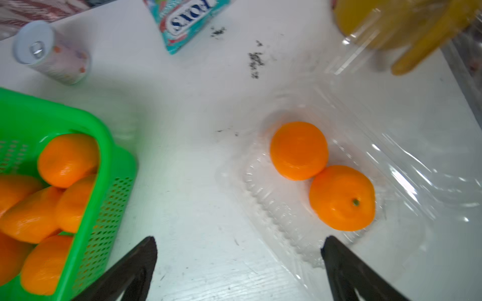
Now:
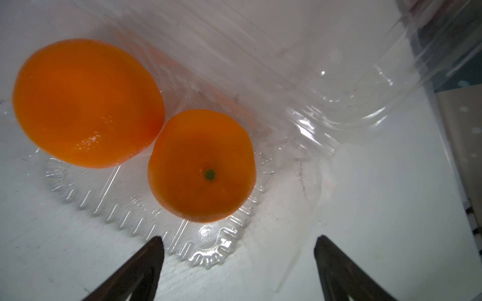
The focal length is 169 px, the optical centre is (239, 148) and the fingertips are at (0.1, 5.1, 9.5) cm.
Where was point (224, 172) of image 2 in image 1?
[362, 205]
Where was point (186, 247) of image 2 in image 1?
[305, 245]
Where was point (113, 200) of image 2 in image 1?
[271, 198]
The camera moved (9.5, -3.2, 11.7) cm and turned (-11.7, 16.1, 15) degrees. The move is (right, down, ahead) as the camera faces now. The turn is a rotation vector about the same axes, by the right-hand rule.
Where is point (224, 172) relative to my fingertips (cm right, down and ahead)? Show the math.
In image 1: (362, 205)
Lens distortion: small
Without the rotation = (362, 205) rotated by (11.7, -16.1, -15) degrees = (303, 141)
Shift in x = 303 - 224 = 79 px
Pixels from centre = 303 - 239 = 64 px
Depth = (focal length * move right - pixels from centre * move ahead) / shift = (169 * 9.5 - 64 * 11.7) / 79 = (1605.5 - 748.8) / 79 = 856.7 / 79 = 10.8 cm
Right of the camera = (x - centre x) * depth / focal length = (224 - 239) * 10.8 / 169 = -1.0 cm
Down from the camera = (y - centre y) * depth / focal length = (172 - 148) * 10.8 / 169 = 1.5 cm
From the fingertips = (right, down, depth) - fingertips = (-1.0, 1.5, 10.8) - (0.1, 5.1, 9.5) = (-1.1, -3.6, 1.3) cm
Would closing now pinch that exact spot? no
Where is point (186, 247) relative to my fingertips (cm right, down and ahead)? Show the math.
In image 1: (305, 245)
Lens distortion: small
Without the rotation = (305, 245) rotated by (11.7, -16.1, -15) degrees = (267, 187)
Shift in x = 267 - 186 = 81 px
Pixels from centre = 267 - 239 = 28 px
Depth = (focal length * move right - pixels from centre * move ahead) / shift = (169 * 9.5 - 28 * 11.7) / 81 = (1605.5 - 327.6) / 81 = 1277.9 / 81 = 15.8 cm
Right of the camera ≈ -5.0 cm
Down from the camera ≈ 8.6 cm
From the fingertips = (right, down, depth) - fingertips = (-5.0, 8.6, 15.8) - (0.1, 5.1, 9.5) = (-5.1, 3.5, 6.3) cm
Would closing now pinch that exact spot? no
